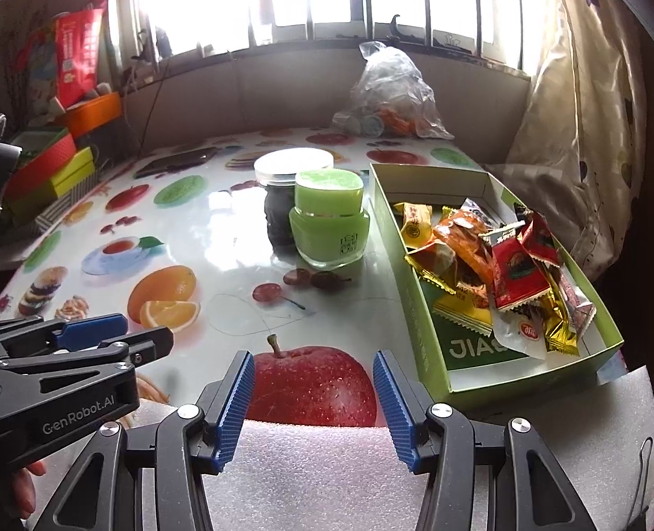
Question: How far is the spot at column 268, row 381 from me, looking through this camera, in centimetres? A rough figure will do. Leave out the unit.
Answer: 14

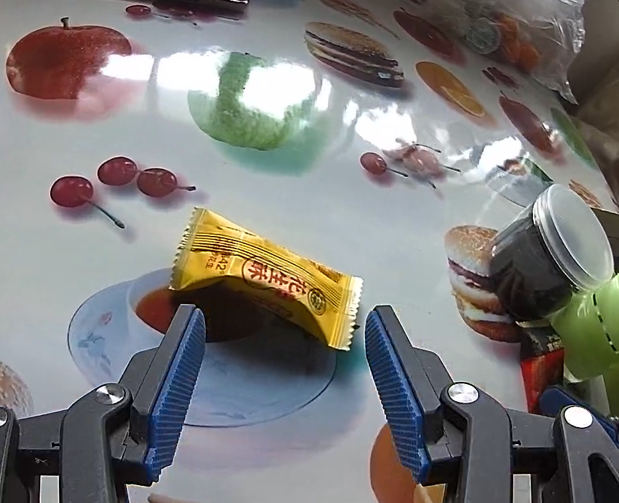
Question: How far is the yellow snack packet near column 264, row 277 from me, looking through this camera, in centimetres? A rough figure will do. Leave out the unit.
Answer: 16

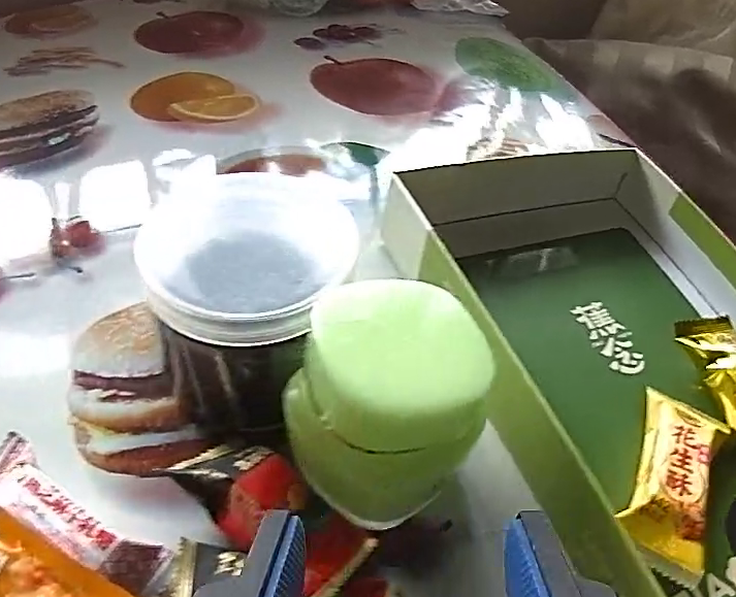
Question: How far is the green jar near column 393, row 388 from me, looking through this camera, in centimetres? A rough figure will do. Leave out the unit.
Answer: 16

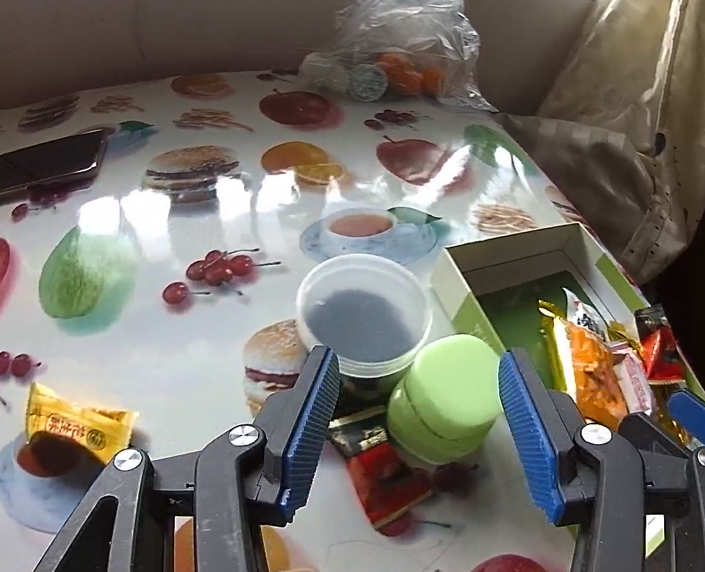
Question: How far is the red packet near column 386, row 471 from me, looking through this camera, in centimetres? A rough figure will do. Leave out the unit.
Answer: 20

